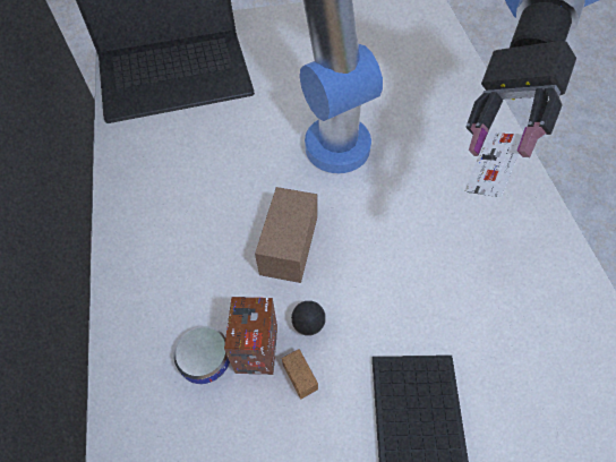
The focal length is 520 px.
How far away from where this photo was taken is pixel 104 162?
1.08 metres

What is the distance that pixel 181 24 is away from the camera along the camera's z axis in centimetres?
122.3

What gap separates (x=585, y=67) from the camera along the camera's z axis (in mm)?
2486

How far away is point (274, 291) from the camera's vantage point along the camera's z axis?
923mm

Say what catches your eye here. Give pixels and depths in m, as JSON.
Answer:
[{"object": "laptop", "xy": [162, 33], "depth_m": 1.229}, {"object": "ball", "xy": [308, 317], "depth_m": 0.838}, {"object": "box", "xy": [251, 335], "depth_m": 0.757}, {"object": "card", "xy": [494, 164], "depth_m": 0.630}]

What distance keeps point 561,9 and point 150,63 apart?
907 mm

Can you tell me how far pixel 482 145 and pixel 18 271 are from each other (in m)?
0.75

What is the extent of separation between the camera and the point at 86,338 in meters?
1.13

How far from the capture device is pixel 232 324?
76.6 cm

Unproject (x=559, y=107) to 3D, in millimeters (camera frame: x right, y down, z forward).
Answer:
(301, -148, 603)

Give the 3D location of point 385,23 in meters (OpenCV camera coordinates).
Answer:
(0.199, -0.534, 1.308)

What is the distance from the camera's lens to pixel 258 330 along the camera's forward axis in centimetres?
76.1

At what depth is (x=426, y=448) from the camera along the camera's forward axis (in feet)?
2.52
